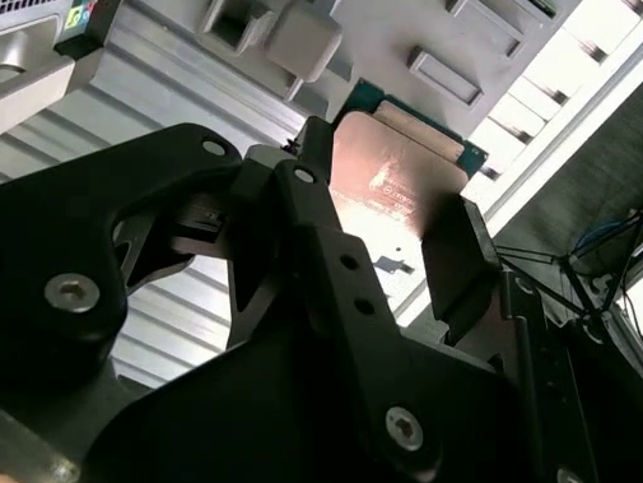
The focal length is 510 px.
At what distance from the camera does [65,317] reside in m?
0.06

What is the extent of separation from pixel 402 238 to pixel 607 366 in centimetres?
7.2

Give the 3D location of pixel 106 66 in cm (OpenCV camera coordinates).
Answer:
(-16.5, -13.5, 39.0)

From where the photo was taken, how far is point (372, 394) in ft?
0.21

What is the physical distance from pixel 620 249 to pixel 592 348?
1.45m

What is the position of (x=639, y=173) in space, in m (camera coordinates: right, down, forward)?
(0.841, -0.177, 1.271)

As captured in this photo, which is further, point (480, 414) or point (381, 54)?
point (381, 54)

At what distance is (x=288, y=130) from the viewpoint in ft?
1.34

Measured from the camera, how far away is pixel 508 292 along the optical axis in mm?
110

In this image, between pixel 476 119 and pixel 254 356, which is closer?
pixel 254 356

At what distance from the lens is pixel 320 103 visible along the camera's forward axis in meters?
0.38

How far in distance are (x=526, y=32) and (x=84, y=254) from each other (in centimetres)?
35.6

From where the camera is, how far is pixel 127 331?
0.55 metres

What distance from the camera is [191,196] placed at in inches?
3.94

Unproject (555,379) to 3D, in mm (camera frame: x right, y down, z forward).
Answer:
(40, 24, 85)

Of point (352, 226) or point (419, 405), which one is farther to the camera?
point (352, 226)

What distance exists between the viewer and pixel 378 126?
0.14 meters

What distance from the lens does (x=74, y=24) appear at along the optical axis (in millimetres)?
337

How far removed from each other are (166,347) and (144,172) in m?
0.50

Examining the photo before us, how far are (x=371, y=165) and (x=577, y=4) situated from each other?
285mm

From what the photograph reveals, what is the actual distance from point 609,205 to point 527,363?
1464mm

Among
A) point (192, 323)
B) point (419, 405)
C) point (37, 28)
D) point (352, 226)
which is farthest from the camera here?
point (192, 323)

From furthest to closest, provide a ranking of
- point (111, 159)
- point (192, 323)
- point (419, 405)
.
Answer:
point (192, 323) > point (111, 159) > point (419, 405)
